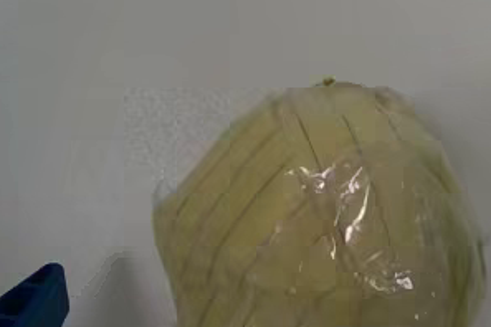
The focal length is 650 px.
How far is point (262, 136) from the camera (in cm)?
12.3
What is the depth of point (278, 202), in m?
0.113
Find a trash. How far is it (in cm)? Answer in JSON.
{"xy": [324, 253], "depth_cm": 10.7}
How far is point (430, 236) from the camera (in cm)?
10.9
